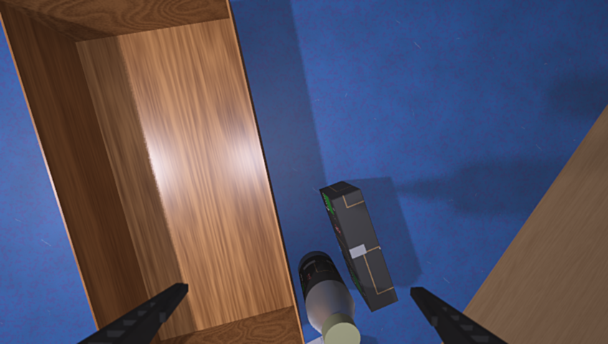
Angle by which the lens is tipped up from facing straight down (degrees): 8
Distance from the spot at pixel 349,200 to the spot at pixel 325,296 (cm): 9.3
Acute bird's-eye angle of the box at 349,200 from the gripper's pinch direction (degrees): 69
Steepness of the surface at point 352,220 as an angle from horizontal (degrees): 0
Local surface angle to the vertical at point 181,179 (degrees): 90
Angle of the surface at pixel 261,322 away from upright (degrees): 0
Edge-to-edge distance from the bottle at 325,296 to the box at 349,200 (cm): 1.5
